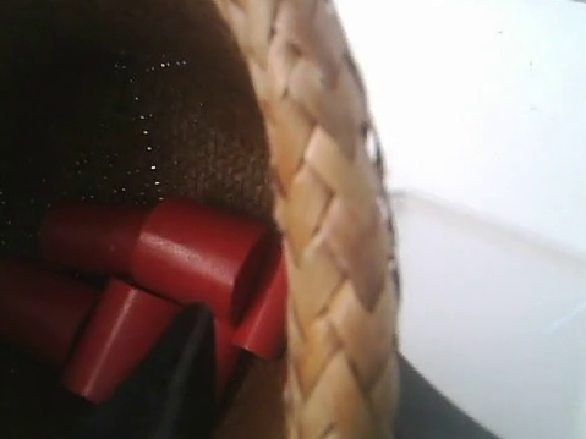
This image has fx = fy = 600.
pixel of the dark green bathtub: not visible
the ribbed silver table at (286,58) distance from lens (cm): not in this picture
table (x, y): (488,73)
